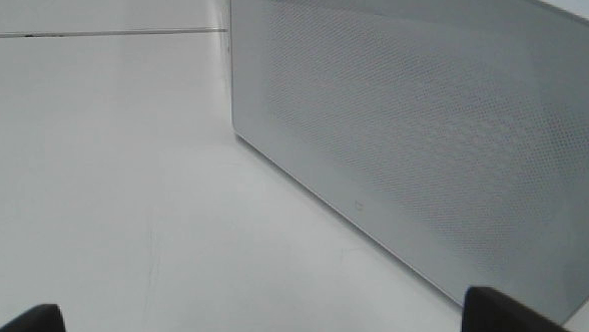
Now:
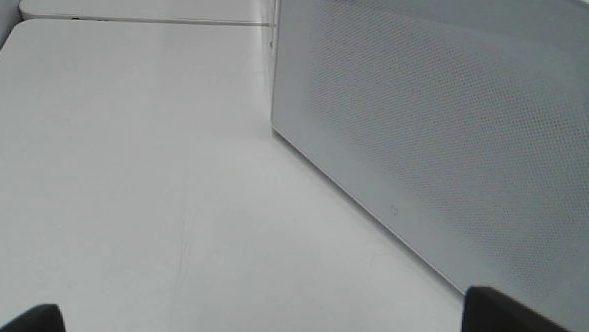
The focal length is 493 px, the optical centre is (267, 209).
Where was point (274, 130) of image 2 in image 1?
[238, 135]
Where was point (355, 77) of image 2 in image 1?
[311, 78]
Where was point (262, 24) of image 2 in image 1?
[220, 30]
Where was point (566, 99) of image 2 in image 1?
[516, 87]
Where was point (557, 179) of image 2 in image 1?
[515, 167]
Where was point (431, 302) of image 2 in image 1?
[405, 298]
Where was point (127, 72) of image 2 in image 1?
[85, 87]
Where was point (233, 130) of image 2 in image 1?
[197, 139]
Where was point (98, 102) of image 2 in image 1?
[56, 120]
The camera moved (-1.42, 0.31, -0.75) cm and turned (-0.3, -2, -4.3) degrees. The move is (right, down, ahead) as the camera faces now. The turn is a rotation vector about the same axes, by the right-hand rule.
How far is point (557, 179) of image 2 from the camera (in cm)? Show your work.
Match in image 1: (515, 167)
Lens distortion: small
Corrected for the turn = (515, 167) rotated by (0.3, 2, 4.3) degrees = (540, 183)
Disparity in x = 540 - 557 = -17 px
Pixels from centre = 540 - 267 = 273 px
Depth = (focal length * move right - pixels from centre * move ahead) / disparity = (493 * (-1.42) - 273 * (-0.75)) / (-17) = (-700.06 - (-204.75)) / (-17) = -495.31 / (-17) = 29.1 cm
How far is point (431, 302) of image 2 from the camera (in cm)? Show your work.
Match in image 1: (405, 298)
Lens distortion: small
Corrected for the turn = (405, 298) rotated by (0.3, 2, 4.3) degrees = (417, 307)
Disparity in x = 417 - 431 = -14 px
Pixels from centre = 417 - 267 = 150 px
Depth = (focal length * move right - pixels from centre * move ahead) / disparity = (493 * (-1.42) - 150 * (-0.75)) / (-14) = (-700.06 - (-112.5)) / (-14) = -587.56 / (-14) = 42.0 cm
